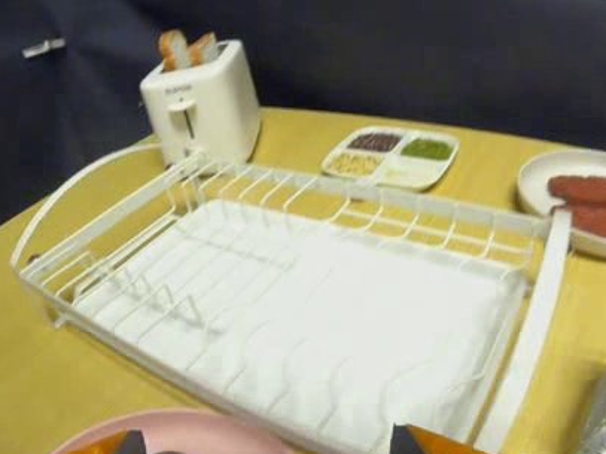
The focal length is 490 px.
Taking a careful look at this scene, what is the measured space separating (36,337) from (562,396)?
0.448 meters

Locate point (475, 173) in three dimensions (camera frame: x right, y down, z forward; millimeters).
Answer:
(210, -75, 564)

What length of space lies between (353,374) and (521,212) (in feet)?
0.942

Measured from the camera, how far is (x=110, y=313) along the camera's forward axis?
0.413 metres

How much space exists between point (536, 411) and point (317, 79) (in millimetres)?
692

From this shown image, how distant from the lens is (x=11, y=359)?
380 mm

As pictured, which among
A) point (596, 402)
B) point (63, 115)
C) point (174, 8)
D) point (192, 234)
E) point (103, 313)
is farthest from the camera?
point (63, 115)

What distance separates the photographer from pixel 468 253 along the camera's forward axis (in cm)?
40.7

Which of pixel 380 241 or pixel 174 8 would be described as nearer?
pixel 380 241

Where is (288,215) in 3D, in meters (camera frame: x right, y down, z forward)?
(-0.015, -0.014, 0.507)

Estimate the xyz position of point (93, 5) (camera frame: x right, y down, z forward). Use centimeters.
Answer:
(-44.0, -55.5, 87.9)

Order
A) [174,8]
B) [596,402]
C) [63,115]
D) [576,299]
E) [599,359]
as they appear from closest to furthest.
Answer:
[596,402], [599,359], [576,299], [174,8], [63,115]

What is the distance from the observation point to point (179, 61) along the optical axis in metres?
0.610

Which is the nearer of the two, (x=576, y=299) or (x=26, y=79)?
(x=576, y=299)

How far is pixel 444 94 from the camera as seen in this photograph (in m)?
0.707

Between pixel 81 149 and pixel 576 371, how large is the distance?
3.597 ft

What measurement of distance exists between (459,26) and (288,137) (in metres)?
0.326

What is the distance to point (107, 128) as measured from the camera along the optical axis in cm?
103.4

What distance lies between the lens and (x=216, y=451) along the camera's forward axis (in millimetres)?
273

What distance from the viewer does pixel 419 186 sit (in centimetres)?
53.4

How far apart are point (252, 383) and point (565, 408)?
0.718ft

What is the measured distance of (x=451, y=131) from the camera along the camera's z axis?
67.9 cm

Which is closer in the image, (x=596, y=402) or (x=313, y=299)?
(x=596, y=402)
